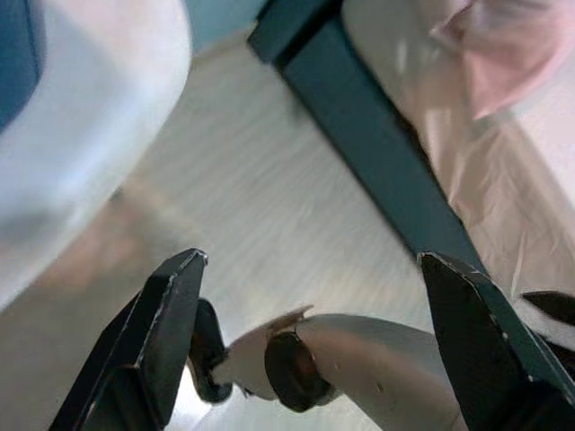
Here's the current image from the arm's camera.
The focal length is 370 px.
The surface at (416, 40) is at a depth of 71.5 cm.
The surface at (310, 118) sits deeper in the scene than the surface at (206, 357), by 43.7 cm.
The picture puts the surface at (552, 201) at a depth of 71.5 cm.
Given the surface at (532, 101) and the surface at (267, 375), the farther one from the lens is the surface at (532, 101).
